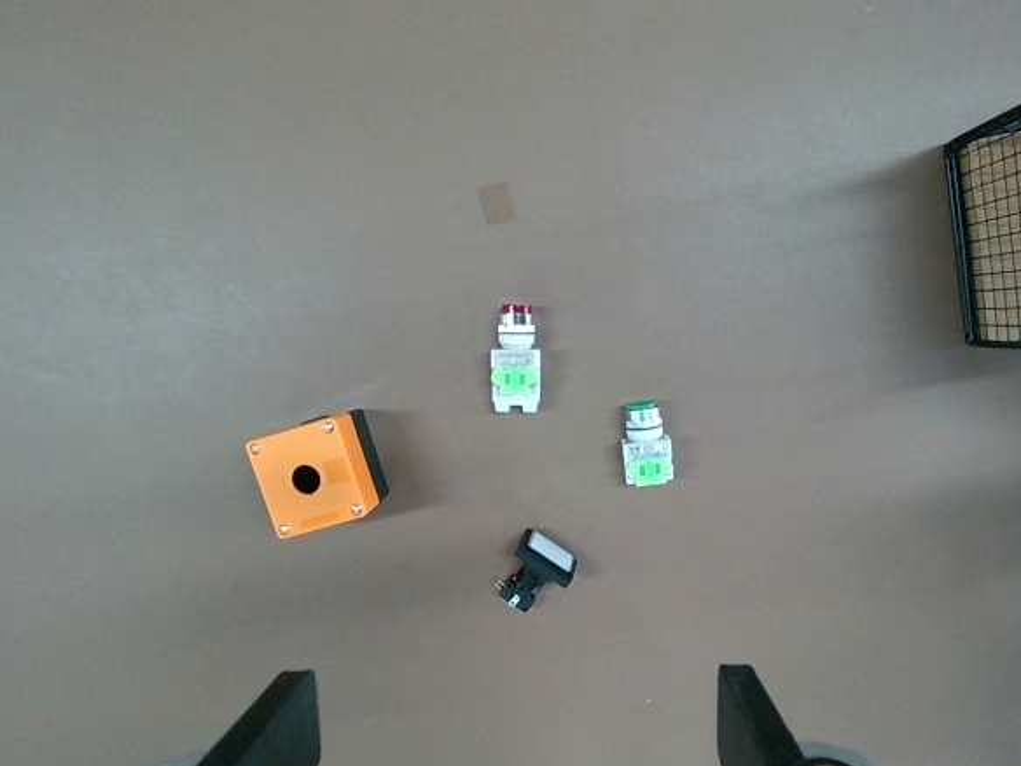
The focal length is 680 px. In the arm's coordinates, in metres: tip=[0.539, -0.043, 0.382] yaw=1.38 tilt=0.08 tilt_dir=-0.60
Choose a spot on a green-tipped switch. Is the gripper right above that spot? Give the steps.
Green-tipped switch: at (647, 448)
Spot straight below the gripper: (567, 426)
Gap right in the picture ≈ 0.062 m
Gap up in the picture ≈ -0.015 m
Picture right, in the arm's axes = (cos(yaw), sin(yaw)) = (cos(1.38), sin(1.38)) = (0.190, 0.982)
Picture up, in the arm's axes = (-sin(yaw), cos(yaw)) = (-0.982, 0.190)
Move = gap right × picture right + gap up × picture up = 0.062 × (0.190, 0.982) + (-0.015) × (-0.982, 0.190) = (0.027, 0.058) m
New position = tip + move = (0.539, -0.043) + (0.027, 0.058) = (0.566, 0.015) m
Length of the move = √(0.027² + 0.058²) = 0.064 m
Lined up (within 0.02 m)? 0.064 ≥ 0.02, so no
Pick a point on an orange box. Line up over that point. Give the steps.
Orange box: at (319, 473)
Spot straight below the gripper: (567, 426)
Gap right in the picture ≈ -0.185 m
Gap up in the picture ≈ -0.023 m
Picture right, in the arm's axes = (cos(yaw), sin(yaw)) = (cos(1.38), sin(1.38)) = (0.190, 0.982)
Picture up, in the arm's axes = (-sin(yaw), cos(yaw)) = (-0.982, 0.190)
Move = gap right × picture right + gap up × picture up = -0.185 × (0.190, 0.982) + (-0.023) × (-0.982, 0.190) = (-0.013, -0.186) m
New position = tip + move = (0.539, -0.043) + (-0.013, -0.186) = (0.526, -0.229) m
Length of the move = √((-0.013)² + (-0.186)²) = 0.186 m
Lined up already (within 0.02 m)? 0.186 ≥ 0.02, so no
